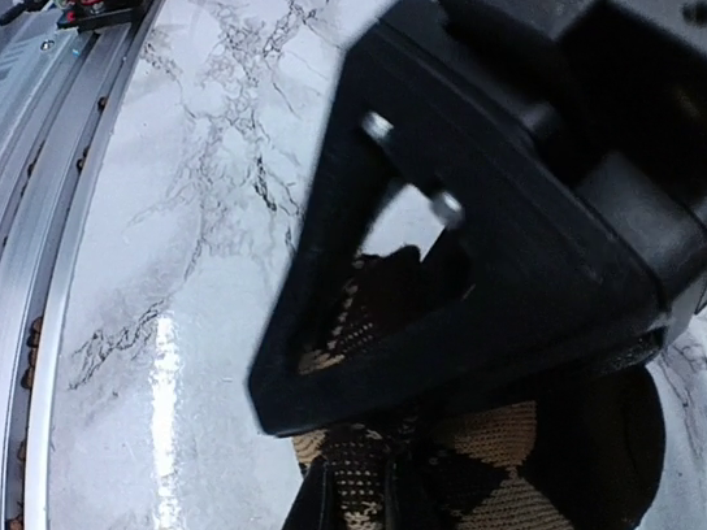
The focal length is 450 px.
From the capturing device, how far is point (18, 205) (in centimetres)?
15.8

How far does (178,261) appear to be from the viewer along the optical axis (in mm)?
147

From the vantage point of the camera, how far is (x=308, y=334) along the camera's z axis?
89mm

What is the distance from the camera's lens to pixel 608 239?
1.70 inches

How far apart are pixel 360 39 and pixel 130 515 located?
12.7cm

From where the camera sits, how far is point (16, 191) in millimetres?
162

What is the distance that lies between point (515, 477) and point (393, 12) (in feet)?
0.355

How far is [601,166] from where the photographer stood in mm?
49

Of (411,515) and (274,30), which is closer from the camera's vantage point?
(411,515)

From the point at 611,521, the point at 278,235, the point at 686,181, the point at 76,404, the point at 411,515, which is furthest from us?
the point at 278,235

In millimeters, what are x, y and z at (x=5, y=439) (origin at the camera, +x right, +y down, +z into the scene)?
(-112, 58, 107)

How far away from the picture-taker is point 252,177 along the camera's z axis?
17.2cm

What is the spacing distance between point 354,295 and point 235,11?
0.821ft

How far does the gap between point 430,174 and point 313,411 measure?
0.046 meters

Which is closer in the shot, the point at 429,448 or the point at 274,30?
the point at 429,448

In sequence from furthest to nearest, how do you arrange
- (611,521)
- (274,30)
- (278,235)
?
(274,30) > (278,235) > (611,521)

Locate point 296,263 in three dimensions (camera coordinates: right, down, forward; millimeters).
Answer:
(-11, 0, 85)

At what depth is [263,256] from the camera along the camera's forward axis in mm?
151

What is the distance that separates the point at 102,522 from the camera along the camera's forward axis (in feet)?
0.320

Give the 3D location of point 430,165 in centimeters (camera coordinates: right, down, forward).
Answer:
(1.1, -1.4, 6.0)

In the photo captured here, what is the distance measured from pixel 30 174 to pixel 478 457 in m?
0.213

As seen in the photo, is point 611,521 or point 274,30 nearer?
point 611,521

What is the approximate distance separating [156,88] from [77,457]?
0.583 ft
